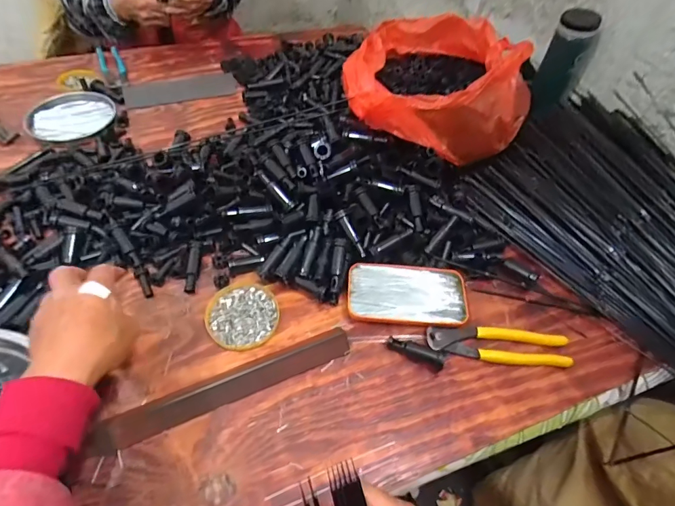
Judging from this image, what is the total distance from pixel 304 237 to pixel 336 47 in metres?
0.513

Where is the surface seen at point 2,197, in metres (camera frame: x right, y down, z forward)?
(-0.479, -0.080, 0.577)

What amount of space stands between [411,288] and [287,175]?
0.228 meters

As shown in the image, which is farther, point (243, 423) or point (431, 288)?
point (431, 288)

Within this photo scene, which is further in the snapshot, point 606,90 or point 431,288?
point 606,90

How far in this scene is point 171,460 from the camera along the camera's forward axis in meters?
0.391

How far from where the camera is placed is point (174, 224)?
52.8 centimetres

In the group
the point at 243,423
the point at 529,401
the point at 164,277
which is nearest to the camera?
the point at 243,423

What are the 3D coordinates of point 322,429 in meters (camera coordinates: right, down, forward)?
(-0.015, 0.181, 0.417)

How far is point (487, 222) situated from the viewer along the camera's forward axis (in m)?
0.584

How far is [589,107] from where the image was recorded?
0.638 meters

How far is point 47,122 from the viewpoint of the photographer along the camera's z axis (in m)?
0.667

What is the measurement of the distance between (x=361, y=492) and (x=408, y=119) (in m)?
0.449

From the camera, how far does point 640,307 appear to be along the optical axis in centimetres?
51.4

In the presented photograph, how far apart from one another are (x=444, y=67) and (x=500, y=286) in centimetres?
40.1

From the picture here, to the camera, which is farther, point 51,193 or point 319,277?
point 51,193

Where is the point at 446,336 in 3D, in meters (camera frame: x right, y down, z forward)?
(0.127, 0.098, 0.476)

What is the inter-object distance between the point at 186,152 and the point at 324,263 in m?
0.318

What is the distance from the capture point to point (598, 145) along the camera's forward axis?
0.612m

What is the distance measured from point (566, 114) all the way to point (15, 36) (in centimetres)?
177.9

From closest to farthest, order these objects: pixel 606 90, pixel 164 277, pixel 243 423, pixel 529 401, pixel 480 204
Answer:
pixel 243 423, pixel 529 401, pixel 164 277, pixel 480 204, pixel 606 90

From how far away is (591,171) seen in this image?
600 millimetres

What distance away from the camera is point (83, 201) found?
0.539 m
